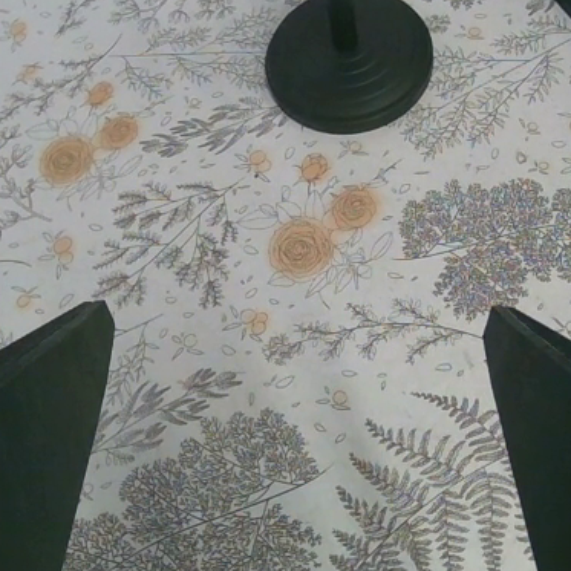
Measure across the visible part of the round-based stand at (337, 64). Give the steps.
True size ≈ 10.9 cm
Endpoints: (269, 76), (431, 48)
Apparent size = √((431 - 269)² + (76 - 48)²) = 164 px
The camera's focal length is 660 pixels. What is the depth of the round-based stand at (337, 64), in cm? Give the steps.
Depth = focal length · true size / apparent size = 660 · 10.9 / 164 = 43.9 cm
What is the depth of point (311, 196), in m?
0.413
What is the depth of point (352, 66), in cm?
42.6
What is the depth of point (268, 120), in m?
0.441
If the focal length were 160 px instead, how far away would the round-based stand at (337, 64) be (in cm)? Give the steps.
Depth = focal length · true size / apparent size = 160 · 10.9 / 164 = 10.6 cm
